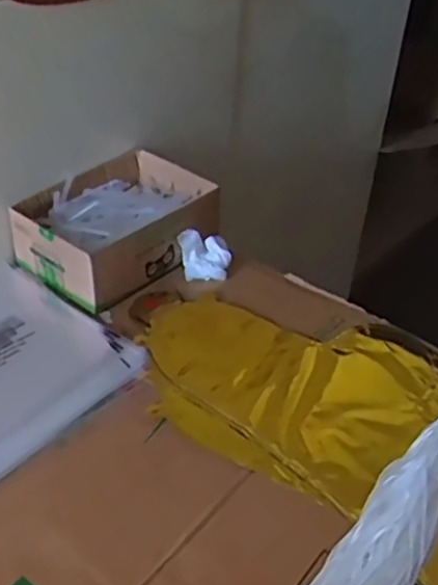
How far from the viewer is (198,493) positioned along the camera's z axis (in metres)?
0.520

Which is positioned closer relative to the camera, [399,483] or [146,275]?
[399,483]

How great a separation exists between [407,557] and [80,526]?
224 mm

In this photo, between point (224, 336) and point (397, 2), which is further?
point (397, 2)

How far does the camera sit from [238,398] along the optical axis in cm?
59.1

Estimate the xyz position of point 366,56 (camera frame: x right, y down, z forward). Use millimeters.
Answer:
(294, -469, 1369)

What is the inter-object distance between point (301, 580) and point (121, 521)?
0.426 ft

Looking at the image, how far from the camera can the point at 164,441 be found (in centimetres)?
55.6

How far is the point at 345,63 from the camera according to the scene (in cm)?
141.8

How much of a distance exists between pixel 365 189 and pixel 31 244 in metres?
1.038

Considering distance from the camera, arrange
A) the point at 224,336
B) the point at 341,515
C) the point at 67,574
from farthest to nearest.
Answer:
the point at 224,336 → the point at 341,515 → the point at 67,574

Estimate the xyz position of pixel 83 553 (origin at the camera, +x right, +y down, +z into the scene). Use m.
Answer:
(-0.092, 0.177, 0.482)

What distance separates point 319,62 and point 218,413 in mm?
1077

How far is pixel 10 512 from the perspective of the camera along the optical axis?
1.651 ft

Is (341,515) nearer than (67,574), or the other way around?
(67,574)

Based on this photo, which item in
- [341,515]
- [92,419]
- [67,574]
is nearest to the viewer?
[67,574]

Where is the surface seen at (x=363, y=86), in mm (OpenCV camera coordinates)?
(299, -425, 1424)

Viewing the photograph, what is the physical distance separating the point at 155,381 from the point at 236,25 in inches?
18.70

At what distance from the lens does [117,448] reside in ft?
1.799

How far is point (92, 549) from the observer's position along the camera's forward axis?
19.07 inches

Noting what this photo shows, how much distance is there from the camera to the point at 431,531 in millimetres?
496

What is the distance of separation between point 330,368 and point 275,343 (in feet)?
0.176

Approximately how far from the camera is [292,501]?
52.5cm
